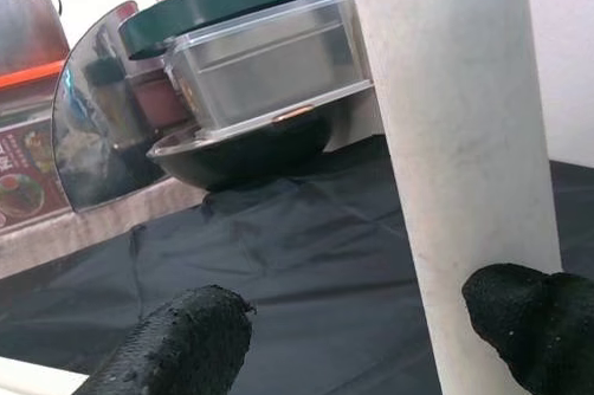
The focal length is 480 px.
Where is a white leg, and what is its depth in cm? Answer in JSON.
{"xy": [445, 27], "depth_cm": 9.5}
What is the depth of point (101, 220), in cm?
101.0
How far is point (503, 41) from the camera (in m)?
0.098
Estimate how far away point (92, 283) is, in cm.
54.7
